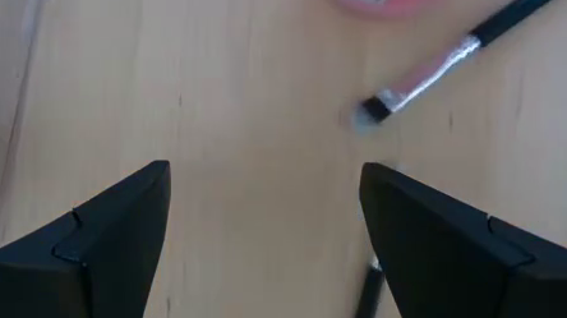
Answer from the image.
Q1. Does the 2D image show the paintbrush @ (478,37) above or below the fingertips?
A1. above

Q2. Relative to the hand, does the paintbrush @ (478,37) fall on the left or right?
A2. right

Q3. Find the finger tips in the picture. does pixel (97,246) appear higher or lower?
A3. lower

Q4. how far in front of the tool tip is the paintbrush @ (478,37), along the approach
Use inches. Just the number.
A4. 2.2

